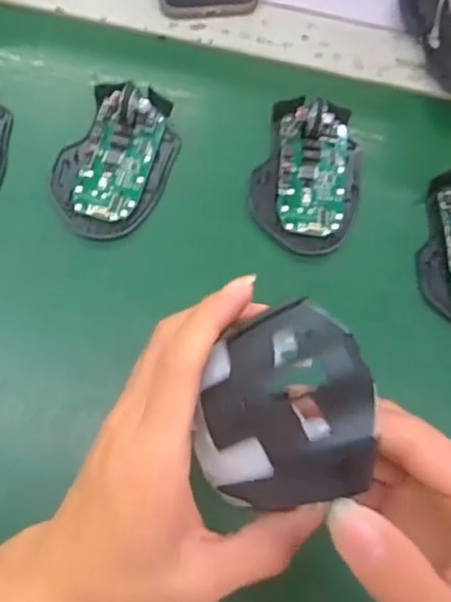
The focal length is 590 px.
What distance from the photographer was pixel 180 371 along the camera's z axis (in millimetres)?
230

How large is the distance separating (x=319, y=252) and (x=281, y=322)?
189mm

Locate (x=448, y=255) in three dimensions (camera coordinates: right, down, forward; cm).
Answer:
(14.8, -3.2, 40.8)

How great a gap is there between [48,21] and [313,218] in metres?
0.27

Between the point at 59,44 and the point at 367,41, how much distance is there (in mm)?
247

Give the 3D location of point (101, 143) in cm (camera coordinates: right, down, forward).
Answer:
(-8.8, -11.0, 40.3)

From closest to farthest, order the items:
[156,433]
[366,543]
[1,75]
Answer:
[366,543] → [156,433] → [1,75]

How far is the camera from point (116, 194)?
1.290 ft

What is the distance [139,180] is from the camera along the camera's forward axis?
0.40m

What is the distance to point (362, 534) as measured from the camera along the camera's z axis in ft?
0.66

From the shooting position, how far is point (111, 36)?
0.48m

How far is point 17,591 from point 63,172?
0.859 feet

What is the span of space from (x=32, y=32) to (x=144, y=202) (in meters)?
0.19

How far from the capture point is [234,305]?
23.8cm

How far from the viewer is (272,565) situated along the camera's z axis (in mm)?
241

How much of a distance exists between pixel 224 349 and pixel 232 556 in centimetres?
8.4

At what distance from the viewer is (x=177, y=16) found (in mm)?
449

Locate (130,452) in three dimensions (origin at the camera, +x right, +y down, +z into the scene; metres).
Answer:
(-0.039, 0.059, 0.233)

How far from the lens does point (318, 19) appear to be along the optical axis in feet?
1.53

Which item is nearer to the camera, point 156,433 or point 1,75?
point 156,433

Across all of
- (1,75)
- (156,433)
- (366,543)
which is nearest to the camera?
(366,543)
